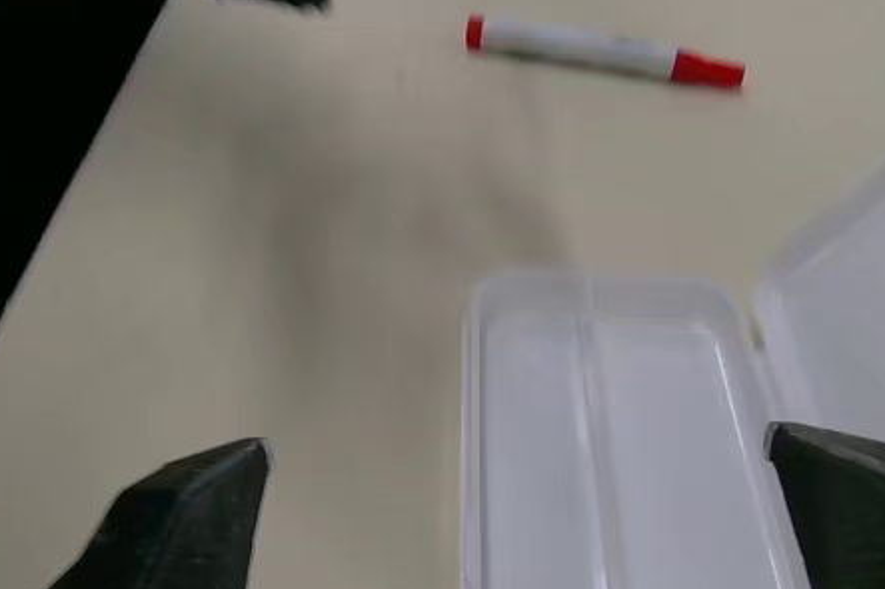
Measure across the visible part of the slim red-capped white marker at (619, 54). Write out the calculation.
True span ≈ 12.7 cm
Endpoints: (465, 30), (744, 74)
Span in pixels = √((744 − 465)² + (74 − 30)²) = 282 px
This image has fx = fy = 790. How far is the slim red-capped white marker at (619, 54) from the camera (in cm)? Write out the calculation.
Depth = focal length × true span / span in pixels = 790 × 12.7 / 282 = 35.6 cm
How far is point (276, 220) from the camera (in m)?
0.285
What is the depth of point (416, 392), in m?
0.244
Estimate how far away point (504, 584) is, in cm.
20.8
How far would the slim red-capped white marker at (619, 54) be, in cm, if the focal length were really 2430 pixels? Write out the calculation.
Depth = focal length × true span / span in pixels = 2430 × 12.7 / 282 = 109.4 cm
